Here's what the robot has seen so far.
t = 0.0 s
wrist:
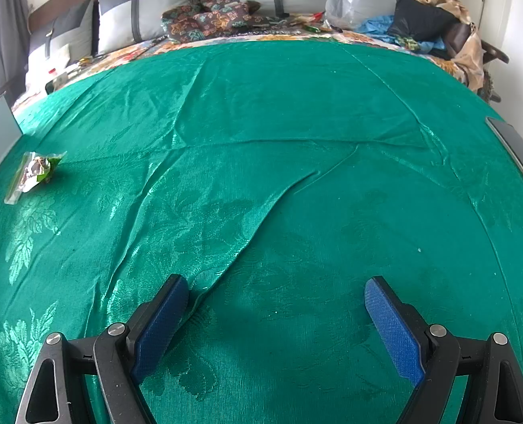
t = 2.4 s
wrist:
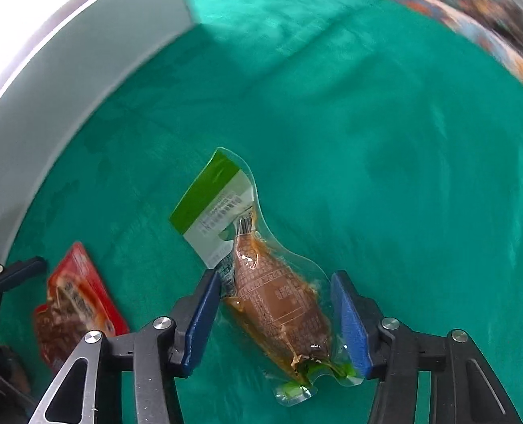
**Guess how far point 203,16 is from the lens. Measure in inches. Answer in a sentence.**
I'd estimate 10.2in.

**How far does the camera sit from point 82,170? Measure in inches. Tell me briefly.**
Close to 7.8in.

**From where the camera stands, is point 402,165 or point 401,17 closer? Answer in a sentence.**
Pretty sure it's point 402,165.

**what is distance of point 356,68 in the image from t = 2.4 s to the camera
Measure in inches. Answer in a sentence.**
I'd say 8.0in.

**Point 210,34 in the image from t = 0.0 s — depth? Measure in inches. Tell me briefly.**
Roughly 28.0in from the viewpoint.

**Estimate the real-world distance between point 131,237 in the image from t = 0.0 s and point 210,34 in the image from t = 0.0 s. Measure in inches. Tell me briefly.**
Straight line: 34.7in.

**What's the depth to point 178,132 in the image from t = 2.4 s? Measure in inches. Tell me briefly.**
7.7in or so.

